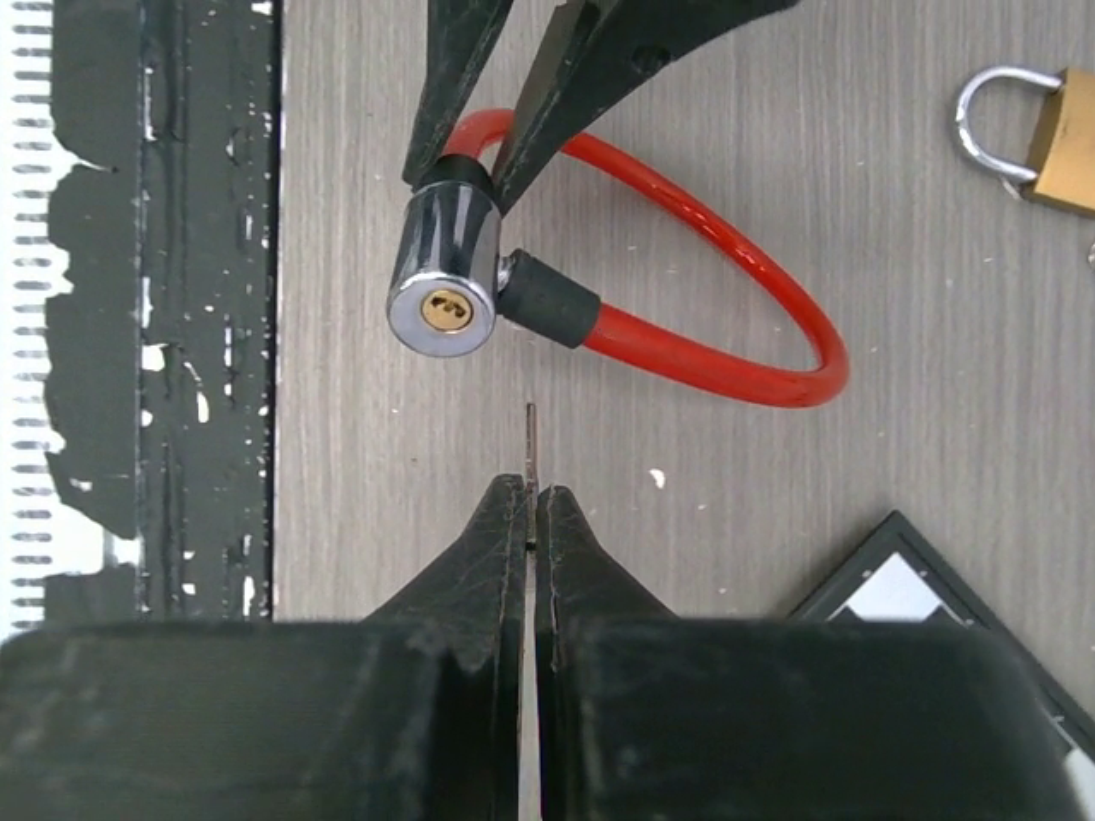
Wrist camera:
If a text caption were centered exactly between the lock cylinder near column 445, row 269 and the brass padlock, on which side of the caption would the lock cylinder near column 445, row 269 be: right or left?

Left

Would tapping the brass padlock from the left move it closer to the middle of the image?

No

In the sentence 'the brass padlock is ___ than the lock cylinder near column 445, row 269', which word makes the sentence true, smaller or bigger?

Bigger

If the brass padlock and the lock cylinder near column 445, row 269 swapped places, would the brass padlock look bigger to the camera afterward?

Yes

